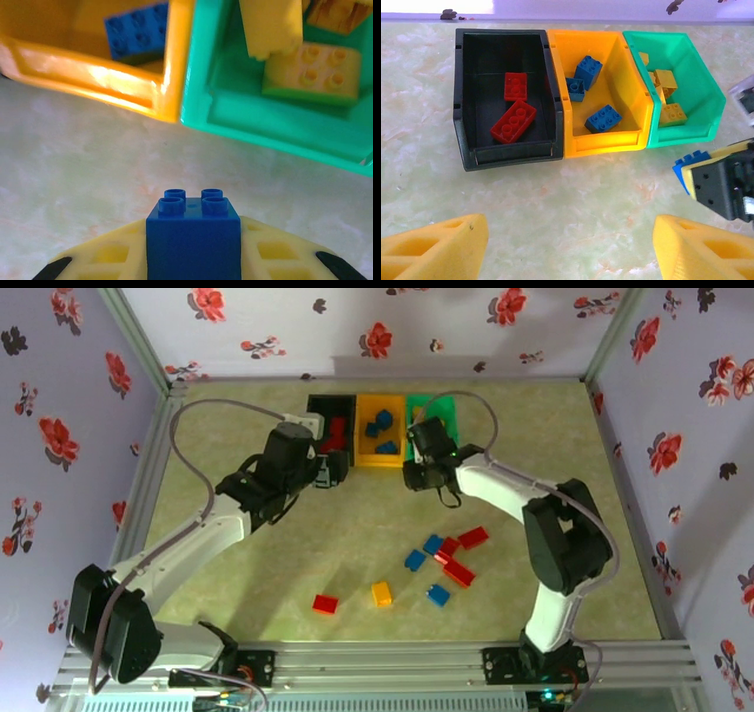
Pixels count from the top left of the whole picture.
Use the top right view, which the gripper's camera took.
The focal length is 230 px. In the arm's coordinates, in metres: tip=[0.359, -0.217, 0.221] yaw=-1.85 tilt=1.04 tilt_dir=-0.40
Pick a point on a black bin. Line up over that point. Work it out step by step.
Black bin: pixel (463, 99)
Going straight down, the gripper lands at: (537, 248)
Error right in the picture ≈ -0.100 m
Error up in the picture ≈ 0.144 m
Picture right, in the arm's axes = (cos(yaw), sin(yaw)) = (cos(-1.85), sin(-1.85)) = (-0.276, -0.961)
Picture up, in the arm's axes = (-sin(yaw), cos(yaw)) = (0.961, -0.276)
Move = error right × picture right + error up × picture up = -0.100 × (-0.276, -0.961) + 0.144 × (0.961, -0.276) = (0.166, 0.056) m
Goal = tip + move = (0.359, -0.217) + (0.166, 0.056) = (0.525, -0.161) m
Length of the move = √(0.166² + 0.056²) = 0.175 m
Already lined up (within 0.02 m)? 0.175 ≥ 0.02, so no
